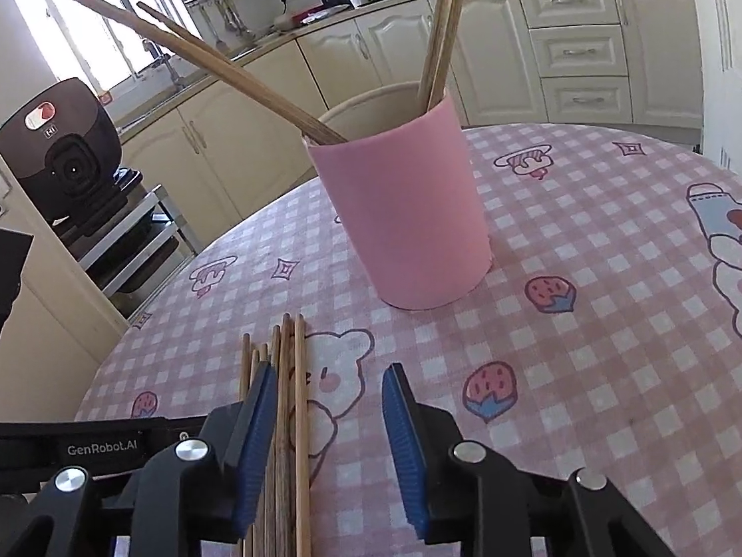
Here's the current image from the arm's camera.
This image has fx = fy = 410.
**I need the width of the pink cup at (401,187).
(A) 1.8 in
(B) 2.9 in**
B

